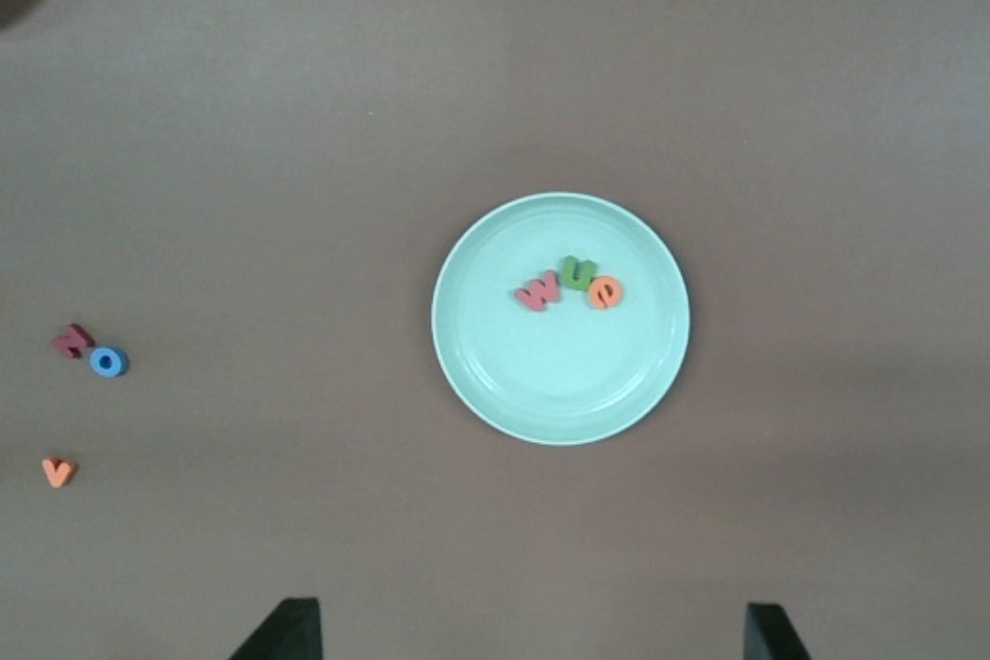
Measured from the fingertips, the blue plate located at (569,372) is 16.9 in away.
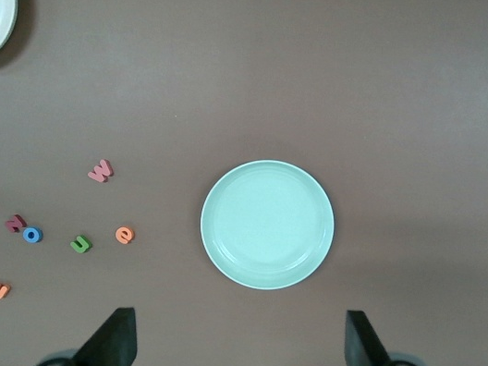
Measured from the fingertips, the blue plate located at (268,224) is 15.3 in away.
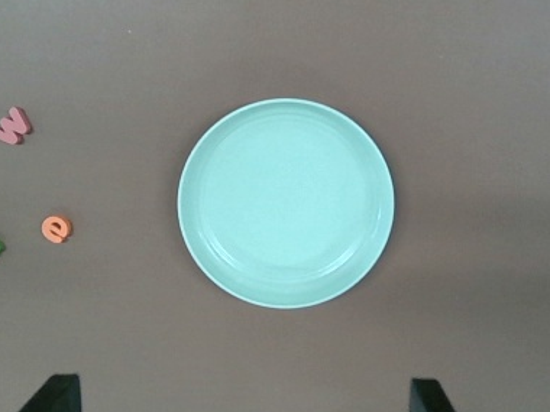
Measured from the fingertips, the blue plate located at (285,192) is 14.6 in away.
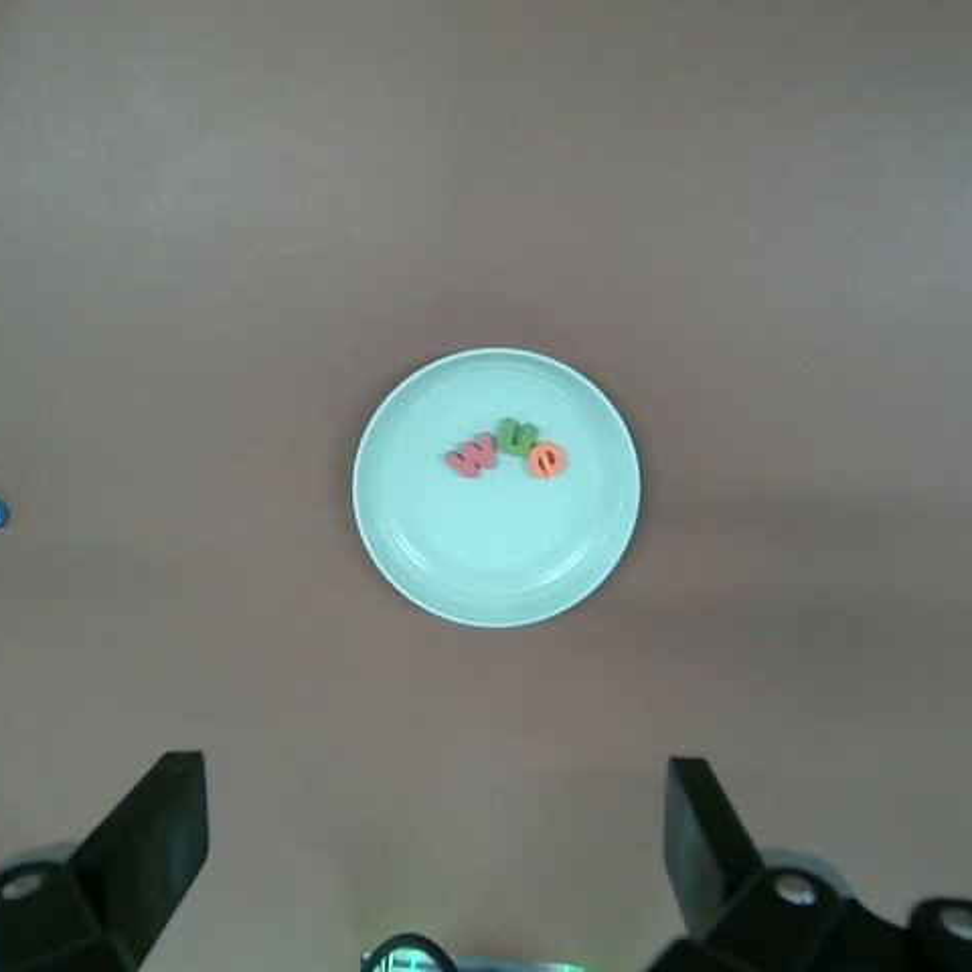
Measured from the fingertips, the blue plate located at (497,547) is 16.1 in away.
